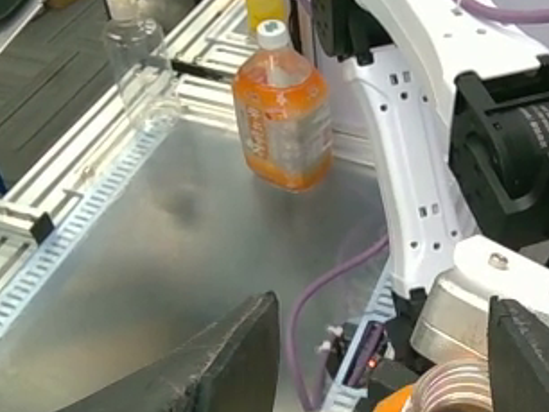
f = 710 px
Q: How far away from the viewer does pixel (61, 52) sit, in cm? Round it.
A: approximately 253 centimeters
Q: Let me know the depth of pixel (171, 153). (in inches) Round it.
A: approximately 36 inches
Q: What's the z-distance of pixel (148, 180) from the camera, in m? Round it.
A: approximately 0.90 meters
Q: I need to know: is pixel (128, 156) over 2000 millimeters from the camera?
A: no
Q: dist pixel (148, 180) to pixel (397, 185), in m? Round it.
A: approximately 0.43 meters
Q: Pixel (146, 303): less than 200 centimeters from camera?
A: yes
